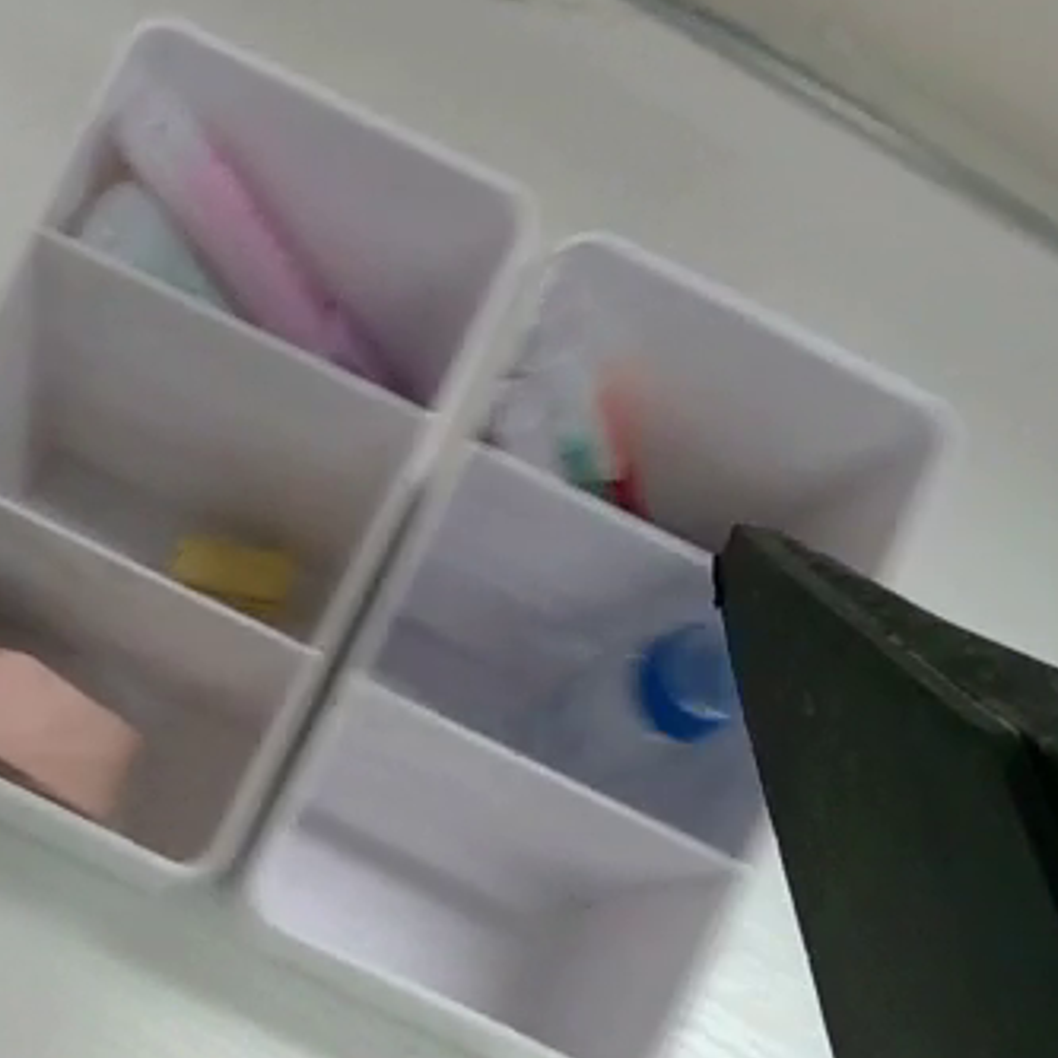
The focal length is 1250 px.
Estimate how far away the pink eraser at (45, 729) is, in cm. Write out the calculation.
Physical span ~ 2.3 cm
Edge pixels: (21, 780), (69, 683)
Span in pixels = sqrt((69 - 21)**2 + (780 - 683)**2) = 108 px
Distance from the camera = focal length * physical span / span in pixels = 1250 * 2.3 / 108 = 26.6 cm
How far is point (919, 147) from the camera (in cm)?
49.8
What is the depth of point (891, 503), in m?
0.272
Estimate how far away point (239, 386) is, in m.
0.281
